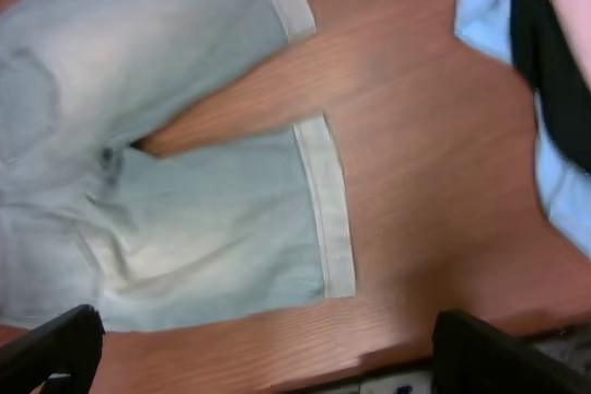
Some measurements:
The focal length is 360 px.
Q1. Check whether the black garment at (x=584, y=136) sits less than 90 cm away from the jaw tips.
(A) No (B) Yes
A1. B

